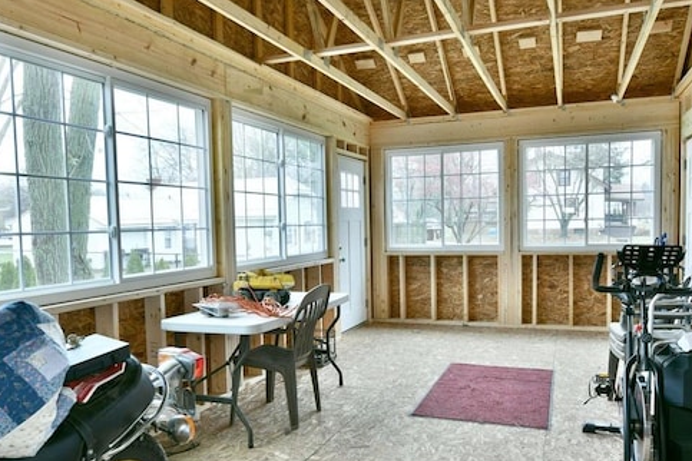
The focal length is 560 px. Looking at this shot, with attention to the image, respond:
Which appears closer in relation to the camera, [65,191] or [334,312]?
[65,191]

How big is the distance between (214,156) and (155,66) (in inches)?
33.8

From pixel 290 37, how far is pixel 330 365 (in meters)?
3.05

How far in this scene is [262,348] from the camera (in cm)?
372

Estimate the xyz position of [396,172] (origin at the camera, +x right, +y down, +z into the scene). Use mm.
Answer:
(685, -786, 7636)

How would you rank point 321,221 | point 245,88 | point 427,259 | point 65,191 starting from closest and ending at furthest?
point 65,191 → point 245,88 → point 321,221 → point 427,259

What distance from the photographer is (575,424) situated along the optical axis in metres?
3.65

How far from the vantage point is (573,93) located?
6.88m

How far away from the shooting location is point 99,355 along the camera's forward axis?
1.89 m

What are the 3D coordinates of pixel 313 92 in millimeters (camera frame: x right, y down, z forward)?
(-346, -1448, 5921)

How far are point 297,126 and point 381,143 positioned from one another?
216cm

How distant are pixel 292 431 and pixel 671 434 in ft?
7.10

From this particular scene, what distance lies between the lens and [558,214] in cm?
687

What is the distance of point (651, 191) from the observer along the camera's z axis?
652cm

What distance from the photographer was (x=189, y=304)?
13.7ft

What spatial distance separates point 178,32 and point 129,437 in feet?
9.79

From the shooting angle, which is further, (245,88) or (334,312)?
(334,312)

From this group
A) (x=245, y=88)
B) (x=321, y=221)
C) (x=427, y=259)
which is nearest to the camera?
(x=245, y=88)

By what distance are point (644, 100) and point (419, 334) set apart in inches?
149

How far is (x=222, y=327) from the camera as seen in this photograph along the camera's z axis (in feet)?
11.3

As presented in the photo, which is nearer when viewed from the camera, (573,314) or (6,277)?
(6,277)

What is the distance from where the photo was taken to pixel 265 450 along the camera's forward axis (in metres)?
3.30

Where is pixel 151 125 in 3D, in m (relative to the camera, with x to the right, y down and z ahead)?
(-1.35, -0.72, 3.88)
